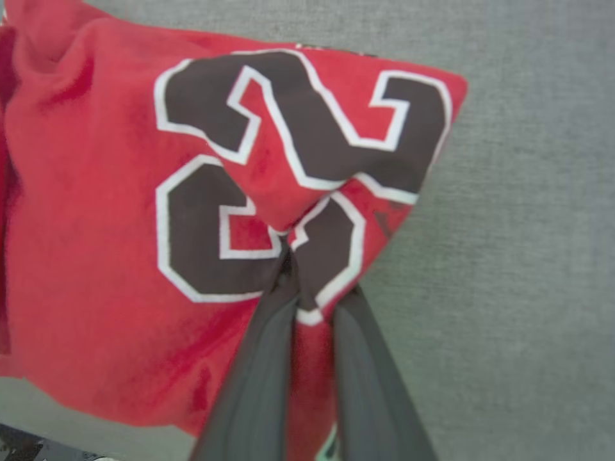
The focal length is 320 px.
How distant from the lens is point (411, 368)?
12.4 cm

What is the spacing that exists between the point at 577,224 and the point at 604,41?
0.074m

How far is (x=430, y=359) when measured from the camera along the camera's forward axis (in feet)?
0.403

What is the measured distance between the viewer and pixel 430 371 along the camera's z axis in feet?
0.403

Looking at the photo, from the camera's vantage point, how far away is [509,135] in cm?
11.9

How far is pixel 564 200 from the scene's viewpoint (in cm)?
11.5

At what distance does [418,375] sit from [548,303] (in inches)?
2.20

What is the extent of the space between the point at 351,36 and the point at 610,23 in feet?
0.340

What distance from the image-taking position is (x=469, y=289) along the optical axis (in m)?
0.120

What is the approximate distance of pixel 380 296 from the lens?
0.411 ft

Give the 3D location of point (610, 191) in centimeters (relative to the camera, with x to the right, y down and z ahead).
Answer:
(11.4, -1.5, 11.3)

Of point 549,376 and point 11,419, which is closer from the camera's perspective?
point 549,376

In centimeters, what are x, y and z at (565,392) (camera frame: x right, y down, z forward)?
(9.8, 6.2, 11.5)

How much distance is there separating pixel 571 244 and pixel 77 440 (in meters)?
0.244

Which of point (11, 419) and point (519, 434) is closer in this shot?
point (519, 434)

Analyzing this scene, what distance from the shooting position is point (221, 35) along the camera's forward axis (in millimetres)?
135

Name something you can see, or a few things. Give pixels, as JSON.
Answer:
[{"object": "garment", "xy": [91, 268]}]
